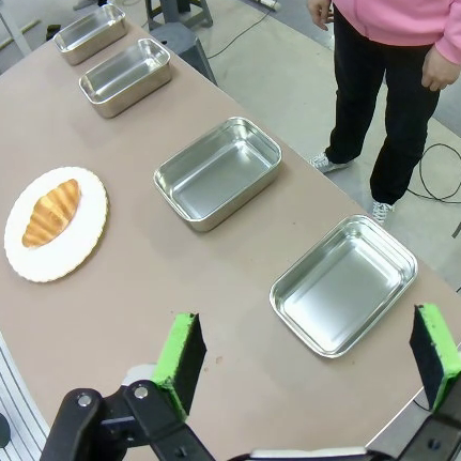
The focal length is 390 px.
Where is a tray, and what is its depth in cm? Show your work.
Location: (344, 285)
Edge pixels: (294, 334), (392, 236)
Span in pixels = √((392 − 294)² + (334 − 236)²) = 139 px
Actual span ≈ 18.9 cm
Depth = focal length × actual span / span in pixels = 390 × 18.9 / 139 = 53.0 cm
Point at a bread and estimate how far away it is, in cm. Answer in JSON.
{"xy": [52, 213], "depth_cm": 56.6}
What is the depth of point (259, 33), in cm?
227.2
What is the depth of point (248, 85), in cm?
204.5
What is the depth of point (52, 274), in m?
0.55
